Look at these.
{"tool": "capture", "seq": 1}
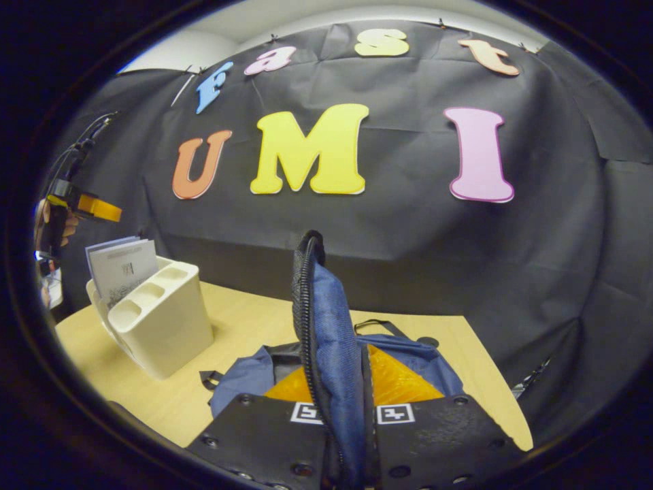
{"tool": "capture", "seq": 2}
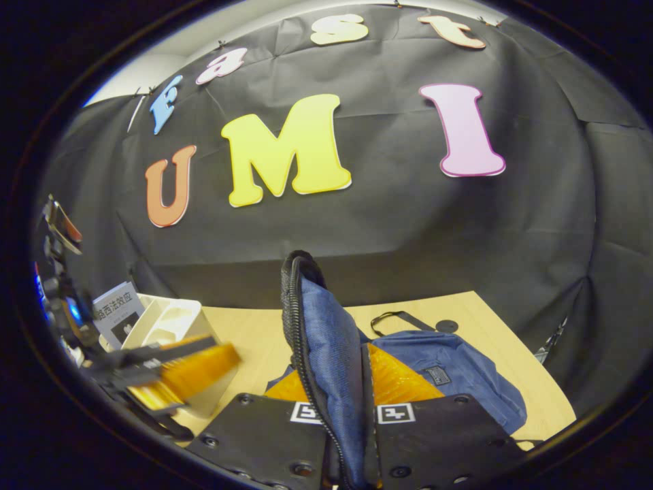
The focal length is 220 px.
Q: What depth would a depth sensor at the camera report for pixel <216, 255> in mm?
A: In camera coordinates, pixel <216, 255> has a depth of 623mm.
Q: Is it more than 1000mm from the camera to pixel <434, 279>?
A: no
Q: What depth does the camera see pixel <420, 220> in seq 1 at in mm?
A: The photo places pixel <420, 220> in seq 1 at a depth of 487mm.
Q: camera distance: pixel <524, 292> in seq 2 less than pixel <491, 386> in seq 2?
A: no
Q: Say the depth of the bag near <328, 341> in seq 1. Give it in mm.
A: Looking through the camera, the bag near <328, 341> in seq 1 is about 93mm away.
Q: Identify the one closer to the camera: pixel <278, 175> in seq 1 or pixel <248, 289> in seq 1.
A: Of pixel <278, 175> in seq 1 and pixel <248, 289> in seq 1, the camera is closer to pixel <278, 175> in seq 1.
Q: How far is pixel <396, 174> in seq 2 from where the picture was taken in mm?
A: The photo places pixel <396, 174> in seq 2 at a depth of 464mm.
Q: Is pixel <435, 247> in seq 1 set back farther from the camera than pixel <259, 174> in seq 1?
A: no
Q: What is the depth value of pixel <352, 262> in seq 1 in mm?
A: Relative to the camera, pixel <352, 262> in seq 1 sits at a depth of 562mm.
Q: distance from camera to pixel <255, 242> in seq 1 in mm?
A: The z-distance from the camera to pixel <255, 242> in seq 1 is 642mm.
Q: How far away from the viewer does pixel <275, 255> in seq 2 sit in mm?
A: The scene depth at pixel <275, 255> in seq 2 is 584mm.
